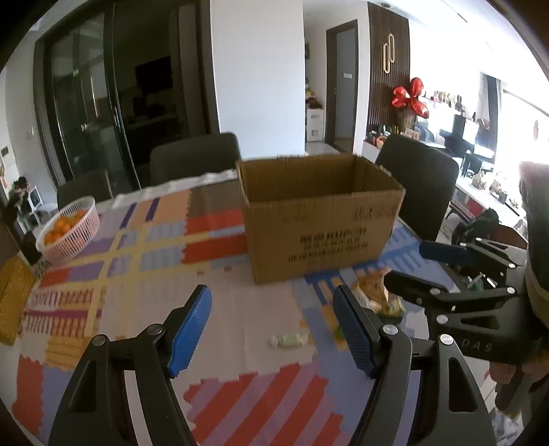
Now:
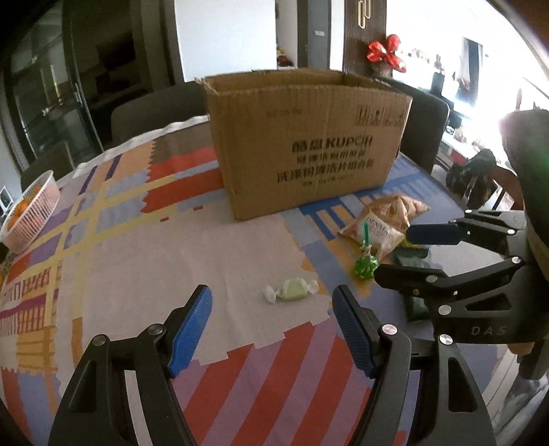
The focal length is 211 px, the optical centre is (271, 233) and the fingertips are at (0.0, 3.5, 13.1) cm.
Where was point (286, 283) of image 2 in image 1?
[286, 335]
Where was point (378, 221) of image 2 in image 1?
[361, 295]
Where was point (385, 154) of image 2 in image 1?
[379, 237]
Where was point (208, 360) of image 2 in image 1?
[224, 379]
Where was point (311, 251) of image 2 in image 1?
[308, 313]
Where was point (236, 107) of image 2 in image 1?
[260, 215]
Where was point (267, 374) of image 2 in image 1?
[263, 392]
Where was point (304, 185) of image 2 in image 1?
[309, 262]
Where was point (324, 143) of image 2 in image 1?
[325, 236]
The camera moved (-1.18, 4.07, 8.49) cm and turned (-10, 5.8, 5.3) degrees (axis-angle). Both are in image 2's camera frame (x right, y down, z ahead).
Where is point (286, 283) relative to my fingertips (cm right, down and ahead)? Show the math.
In image 1: (286, 335)
Lens distortion: too large to triangulate
Estimated depth ≈ 18.9 cm
Right of the camera = (x - centre x) · depth / focal length = (286 - 271) · 18.9 / 211 = 1.3 cm
Down from the camera = (y - centre y) · depth / focal length = (283 - 233) · 18.9 / 211 = 4.5 cm
From the fingertips = (right, down, depth) - fingertips = (1.3, 4.5, 18.9) - (0.0, 3.5, 13.1) = (1.3, 1.0, 5.8) cm
Between the fingers? no
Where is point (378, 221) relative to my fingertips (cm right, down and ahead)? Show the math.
In image 1: (361, 295)
Lens distortion: small
Corrected for the turn = (361, 295) rotated by (10, -5.8, -5.3) degrees = (338, 248)
Shift in x = 338 - 378 = -40 px
Pixels from centre = 338 - 271 = 67 px
Depth = (focal length · move right - pixels from centre · move ahead) / shift = (211 · (-1.18) - 67 · 8.49) / (-40) = (-248.98 - 568.83) / (-40) = -817.81 / (-40) = 20.4 cm
Right of the camera ≈ 11.4 cm
Down from the camera ≈ -1.3 cm
From the fingertips = (right, down, depth) - fingertips = (11.4, -1.3, 20.4) - (0.0, 3.5, 13.1) = (11.4, -4.8, 7.3) cm
Between the fingers? no
